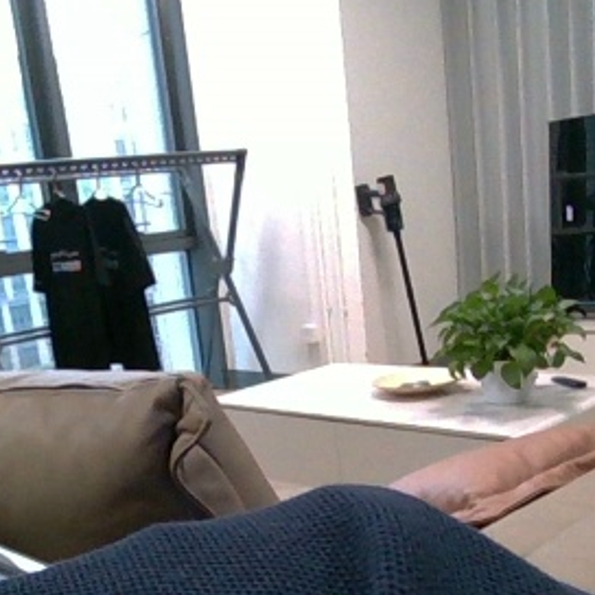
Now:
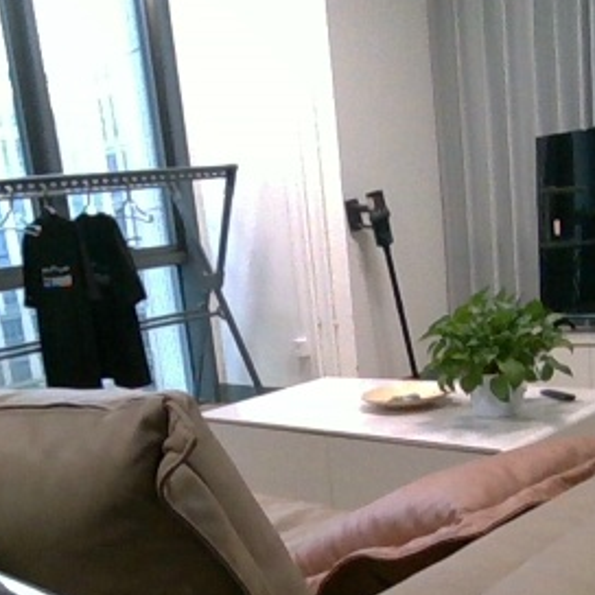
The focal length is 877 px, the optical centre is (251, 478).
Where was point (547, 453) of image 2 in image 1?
[560, 439]
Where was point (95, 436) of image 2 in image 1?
[107, 417]
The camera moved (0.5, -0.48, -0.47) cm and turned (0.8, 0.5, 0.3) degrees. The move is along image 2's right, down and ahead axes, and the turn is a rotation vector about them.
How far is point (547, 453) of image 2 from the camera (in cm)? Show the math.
Same point in image 1: (560, 439)
Lens distortion: small
Without the rotation = (560, 439) rotated by (-0.8, -0.5, -0.3) degrees = (551, 450)
Parallax in x = 551 − 547 = 4 px, too small to triangulate
Depth ≈ 120.7 cm
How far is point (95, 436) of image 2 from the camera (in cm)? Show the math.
Same point in image 1: (107, 417)
Lens distortion: small
Without the rotation = (107, 417) rotated by (-0.8, -0.5, -0.3) degrees = (99, 430)
Parallax in y = 430 − 436 = -6 px, too small to triangulate
Depth ≈ 70.3 cm
